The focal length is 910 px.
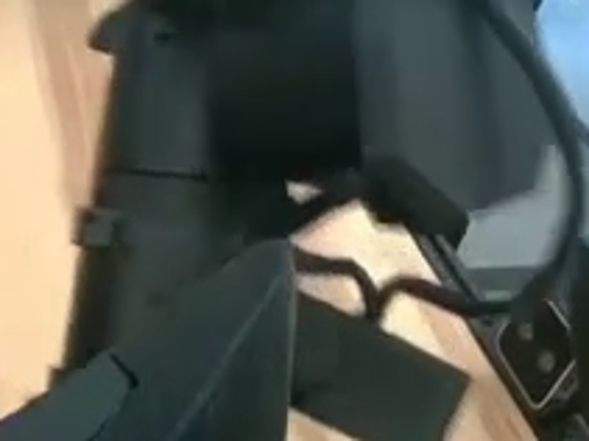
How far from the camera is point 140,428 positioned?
0.210 ft

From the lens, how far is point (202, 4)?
22.6cm

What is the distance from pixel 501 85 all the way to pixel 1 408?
0.236 metres

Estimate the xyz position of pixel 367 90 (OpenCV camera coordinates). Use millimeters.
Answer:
(16, -29, 195)

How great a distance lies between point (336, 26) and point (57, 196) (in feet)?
0.938

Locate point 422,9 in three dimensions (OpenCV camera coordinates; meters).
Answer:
(0.029, -0.048, 0.201)

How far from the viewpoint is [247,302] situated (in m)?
0.086

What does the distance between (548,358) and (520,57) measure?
0.226m

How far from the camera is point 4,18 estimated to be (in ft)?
1.901

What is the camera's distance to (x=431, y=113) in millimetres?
197

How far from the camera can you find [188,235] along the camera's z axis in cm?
23.5

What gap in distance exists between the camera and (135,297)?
240 millimetres

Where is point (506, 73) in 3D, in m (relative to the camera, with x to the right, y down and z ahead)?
(0.050, -0.035, 0.210)

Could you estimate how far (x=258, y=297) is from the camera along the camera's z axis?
3.45 inches

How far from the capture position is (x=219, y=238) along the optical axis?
23.5cm
